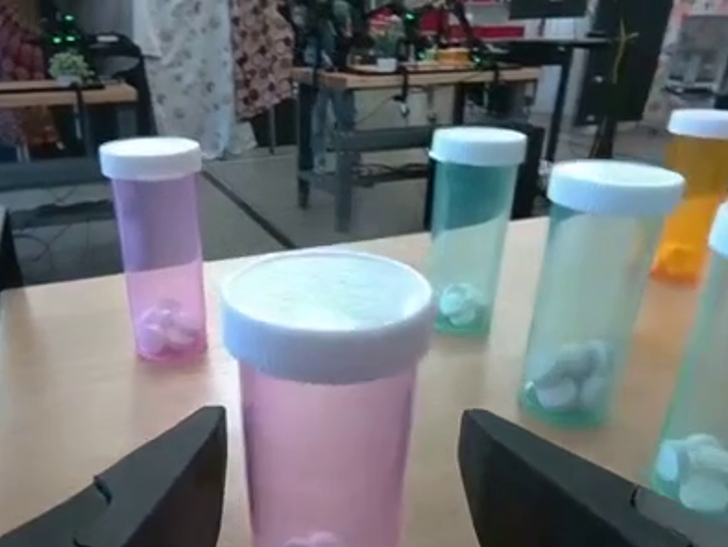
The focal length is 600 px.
(1) Want the orange medicine bottle at x=712, y=133 closer to the image centre? Push it from which side, left or right? Return JSON.
Solution: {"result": "right"}
(2) Of the pink bottle at x=150, y=163 or the orange medicine bottle at x=712, y=133, which would a right-moving sweep hit last? Return JSON.
Solution: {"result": "the orange medicine bottle"}
(3) After a quarter turn to the right, which edge would the pink bottle at x=150, y=163 be closer to, the top or bottom? Return JSON.
Solution: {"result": "top"}
